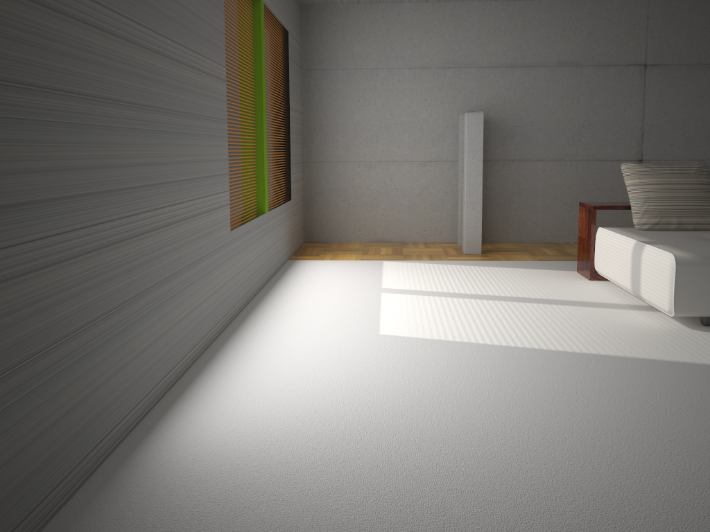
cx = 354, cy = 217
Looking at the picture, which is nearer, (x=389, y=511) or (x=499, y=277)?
(x=389, y=511)

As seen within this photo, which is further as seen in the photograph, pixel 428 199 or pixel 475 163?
pixel 428 199

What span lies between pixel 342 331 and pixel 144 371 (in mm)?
1628

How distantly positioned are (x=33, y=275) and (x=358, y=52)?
660 centimetres

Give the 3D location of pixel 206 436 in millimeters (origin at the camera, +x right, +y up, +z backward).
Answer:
(-654, -965, -2697)

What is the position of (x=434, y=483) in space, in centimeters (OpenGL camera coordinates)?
(30, -100, -230)

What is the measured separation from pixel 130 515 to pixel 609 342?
3049mm

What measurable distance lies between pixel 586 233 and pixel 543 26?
328 cm

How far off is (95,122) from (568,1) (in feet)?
23.0

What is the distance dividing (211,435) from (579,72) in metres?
6.92

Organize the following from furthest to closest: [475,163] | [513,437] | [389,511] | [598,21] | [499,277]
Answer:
[598,21], [475,163], [499,277], [513,437], [389,511]

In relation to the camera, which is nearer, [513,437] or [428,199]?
[513,437]

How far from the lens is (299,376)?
340cm

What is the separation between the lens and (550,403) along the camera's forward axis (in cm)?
302

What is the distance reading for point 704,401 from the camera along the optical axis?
303cm

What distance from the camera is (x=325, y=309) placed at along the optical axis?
483 centimetres

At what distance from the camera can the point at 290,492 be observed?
225 centimetres

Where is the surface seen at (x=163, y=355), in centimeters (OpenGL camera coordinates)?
(-98, -71, -313)

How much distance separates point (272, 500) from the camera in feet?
7.21

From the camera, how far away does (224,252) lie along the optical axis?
168 inches

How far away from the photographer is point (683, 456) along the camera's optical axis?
8.17 ft

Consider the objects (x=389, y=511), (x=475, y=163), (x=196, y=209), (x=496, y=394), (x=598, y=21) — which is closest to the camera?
(x=389, y=511)

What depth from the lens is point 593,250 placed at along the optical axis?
19.0 ft
